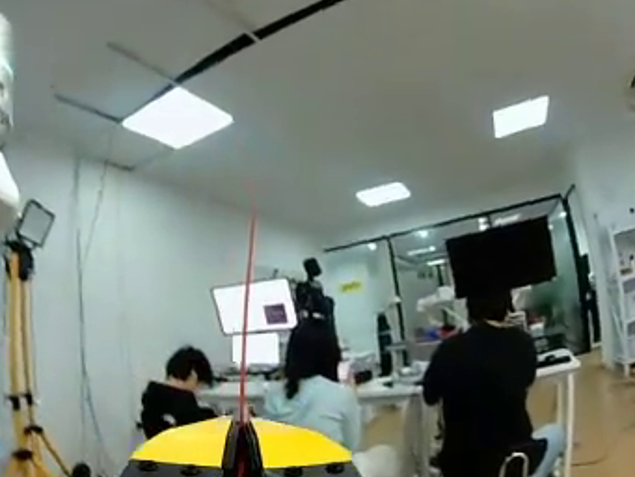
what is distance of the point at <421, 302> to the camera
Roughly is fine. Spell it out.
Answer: Three hundred eighteen centimetres.
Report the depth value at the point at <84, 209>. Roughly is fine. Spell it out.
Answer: Two hundred sixty centimetres.
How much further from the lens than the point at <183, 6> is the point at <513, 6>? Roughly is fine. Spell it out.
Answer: Twenty-five centimetres.
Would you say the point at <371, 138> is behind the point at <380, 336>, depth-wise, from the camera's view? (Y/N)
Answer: N.
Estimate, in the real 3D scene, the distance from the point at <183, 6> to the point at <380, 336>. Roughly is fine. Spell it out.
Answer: Four hundred forty-eight centimetres.
